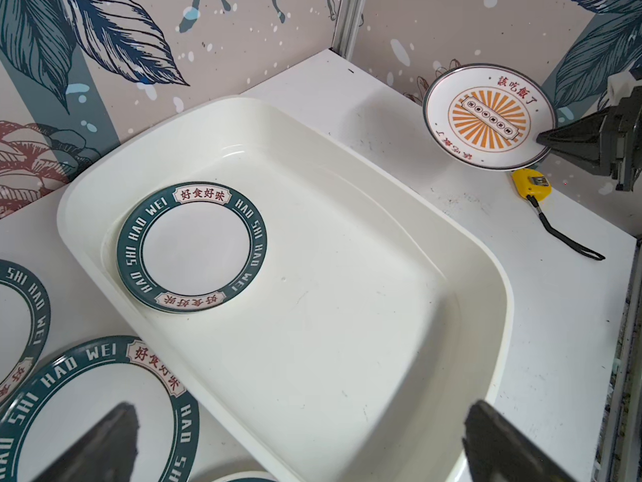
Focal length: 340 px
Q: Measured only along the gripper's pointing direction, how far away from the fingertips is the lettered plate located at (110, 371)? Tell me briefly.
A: About 184 millimeters, forward only.
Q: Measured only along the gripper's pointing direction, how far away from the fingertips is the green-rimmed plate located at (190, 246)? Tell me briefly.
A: About 310 millimeters, forward only.
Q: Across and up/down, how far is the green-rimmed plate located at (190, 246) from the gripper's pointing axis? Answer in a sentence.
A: Move 139 millimeters left and 131 millimeters down.
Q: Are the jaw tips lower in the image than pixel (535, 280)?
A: Yes.
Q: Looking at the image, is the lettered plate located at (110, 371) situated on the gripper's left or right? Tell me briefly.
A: Left, I think.
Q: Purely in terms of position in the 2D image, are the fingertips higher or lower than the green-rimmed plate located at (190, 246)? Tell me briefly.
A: In the 2D image, the fingertips appear lower than the green-rimmed plate located at (190, 246).
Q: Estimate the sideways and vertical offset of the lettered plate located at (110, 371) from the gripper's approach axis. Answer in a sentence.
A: The gripper should go 195 millimeters left and 196 millimeters down.
